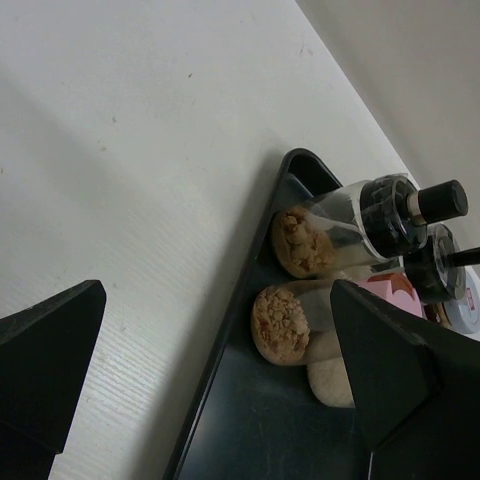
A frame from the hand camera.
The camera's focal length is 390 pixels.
Input: Determine the physical width of the round black cap at (441, 202). Answer in a sentence.
Output: The round black cap at (441, 202) has a width of 2.9 centimetres.
Input: Please give distance of the black rectangular plastic tray at (257, 424) from the round black cap at (441, 202). Answer in a sentence.
Output: The distance of the black rectangular plastic tray at (257, 424) from the round black cap at (441, 202) is about 19.5 centimetres.
Input: How far away from the viewer does the black rectangular plastic tray sit? Answer in a sentence.
Output: The black rectangular plastic tray is at a depth of 27.6 centimetres.
